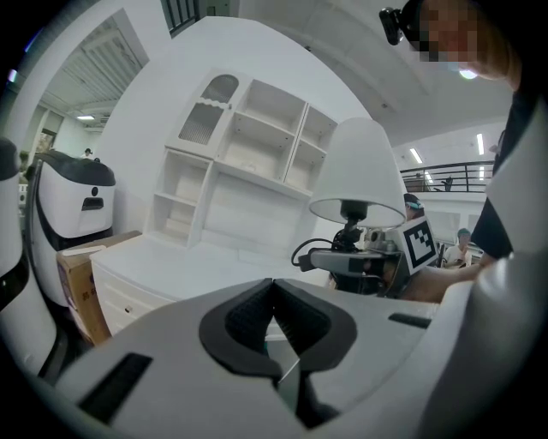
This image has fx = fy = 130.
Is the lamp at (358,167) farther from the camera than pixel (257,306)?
Yes.
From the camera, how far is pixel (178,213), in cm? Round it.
That's 81 cm.
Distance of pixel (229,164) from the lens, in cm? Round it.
64 cm.
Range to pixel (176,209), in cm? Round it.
80 cm from the camera.
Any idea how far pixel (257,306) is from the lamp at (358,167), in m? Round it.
Just about 0.21 m.
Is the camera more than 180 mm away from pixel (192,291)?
Yes.
